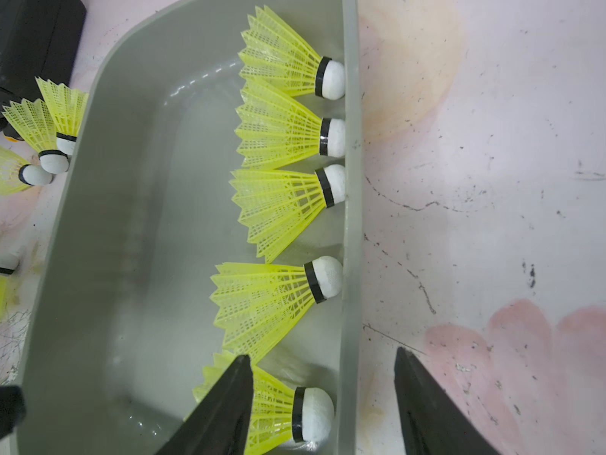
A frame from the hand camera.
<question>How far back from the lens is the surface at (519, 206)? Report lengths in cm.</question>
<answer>14.6</answer>
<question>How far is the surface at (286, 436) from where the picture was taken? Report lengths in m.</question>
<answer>0.154</answer>
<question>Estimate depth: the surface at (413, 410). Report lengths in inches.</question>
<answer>3.0</answer>
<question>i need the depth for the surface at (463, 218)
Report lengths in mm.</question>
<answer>158</answer>
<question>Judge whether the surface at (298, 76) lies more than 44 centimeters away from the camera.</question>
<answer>no</answer>
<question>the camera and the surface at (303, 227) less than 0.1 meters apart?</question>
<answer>no</answer>
